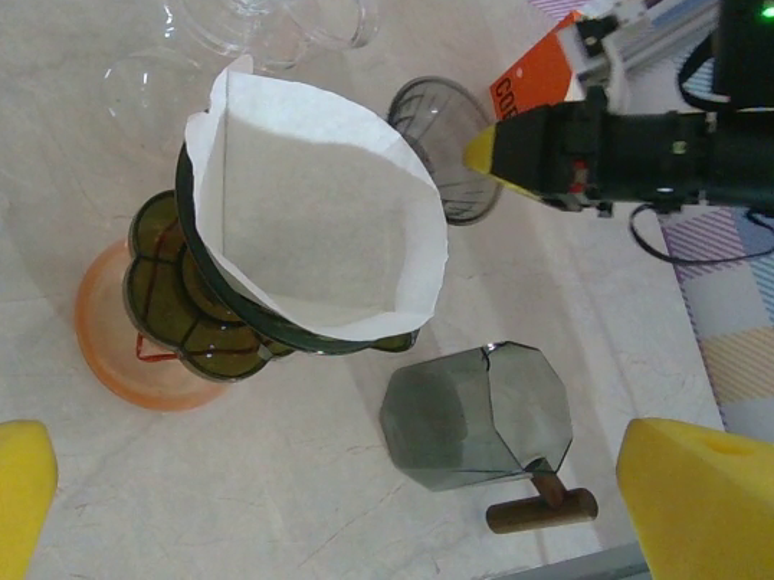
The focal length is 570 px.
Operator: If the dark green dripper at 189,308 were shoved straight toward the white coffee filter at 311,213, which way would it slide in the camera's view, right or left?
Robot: right
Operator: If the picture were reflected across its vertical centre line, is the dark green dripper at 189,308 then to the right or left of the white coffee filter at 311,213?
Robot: right
